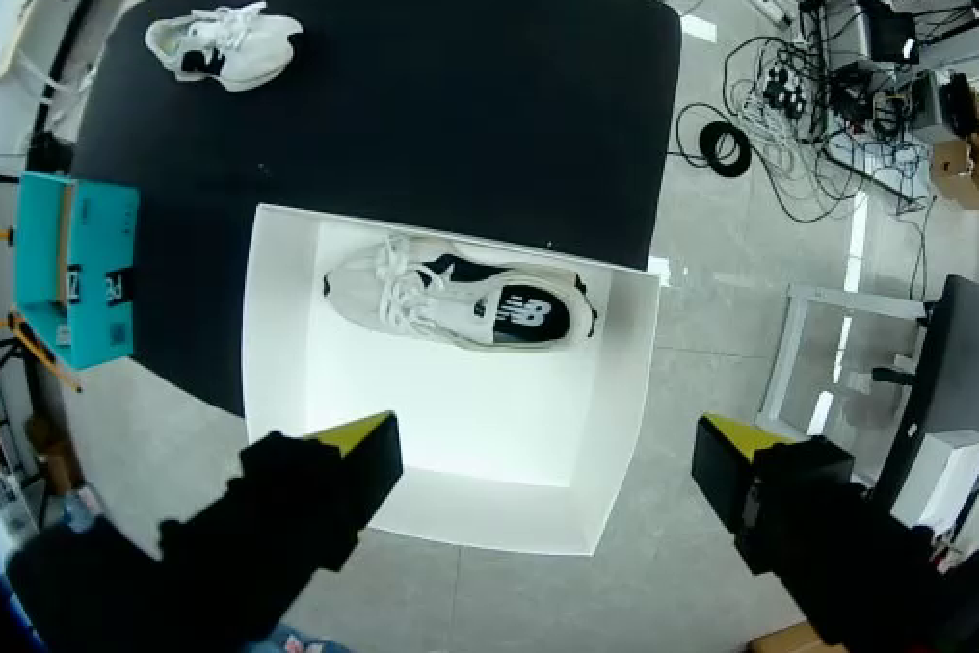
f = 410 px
(1) On screen, is the shoebox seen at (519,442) positioned down or up compared with the shoe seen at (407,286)?
Solution: down
(2) Is the shoe too broad to fit between fingers with a 3.7 cm opening? (Y/N)
Solution: Y
